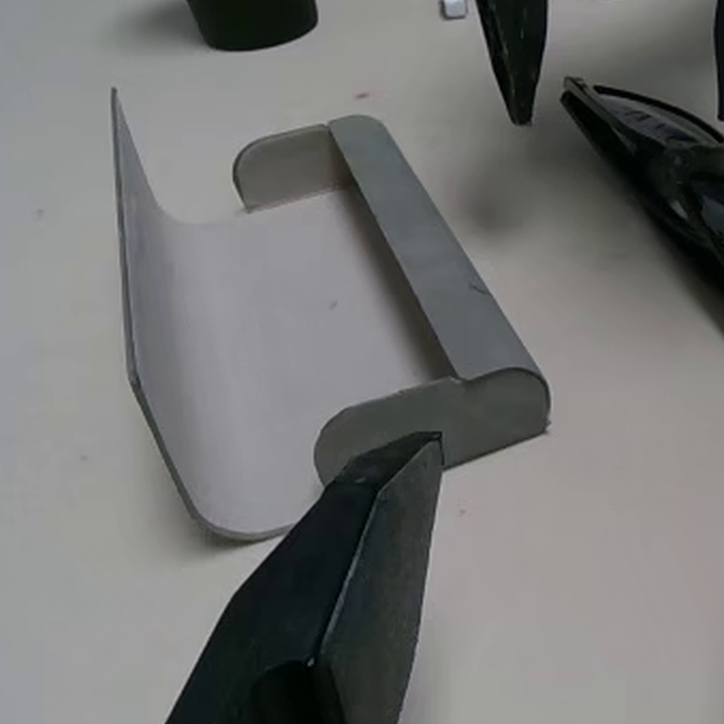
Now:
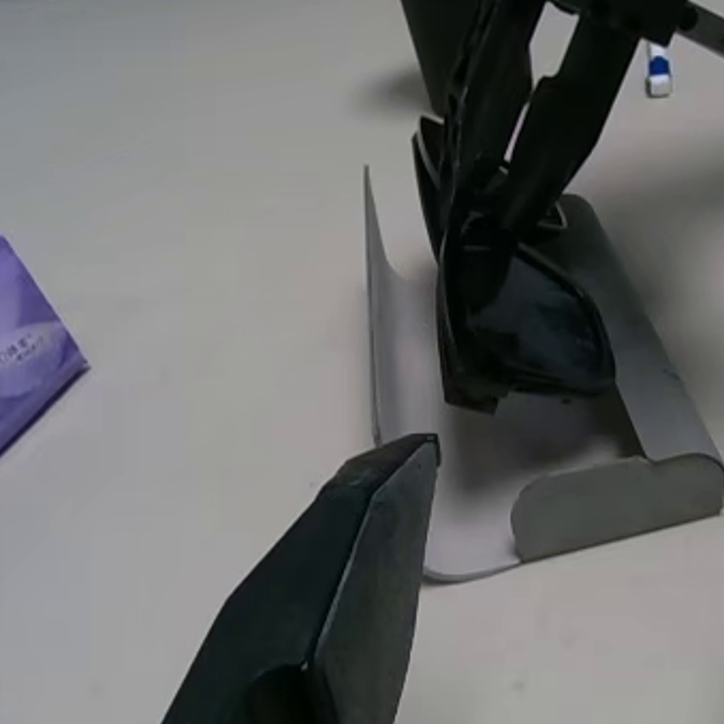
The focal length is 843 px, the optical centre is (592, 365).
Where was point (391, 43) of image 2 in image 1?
out of view
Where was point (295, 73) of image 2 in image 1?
[35, 6]
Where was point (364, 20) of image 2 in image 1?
out of view
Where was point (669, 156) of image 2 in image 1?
[469, 77]
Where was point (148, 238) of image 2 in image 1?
out of view
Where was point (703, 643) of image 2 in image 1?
[535, 565]
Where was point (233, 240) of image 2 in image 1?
out of view
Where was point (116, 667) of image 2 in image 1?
out of view
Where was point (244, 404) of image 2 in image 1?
out of view
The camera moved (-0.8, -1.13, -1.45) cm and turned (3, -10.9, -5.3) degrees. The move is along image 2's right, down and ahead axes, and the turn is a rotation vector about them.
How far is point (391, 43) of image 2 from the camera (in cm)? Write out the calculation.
In image 1: out of view, so can't triangulate
Depth by eye: about 59.2 cm
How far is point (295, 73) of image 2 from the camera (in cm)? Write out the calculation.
In image 1: (35, 6)
Lens distortion: too large to triangulate
Depth by eye: about 56.6 cm
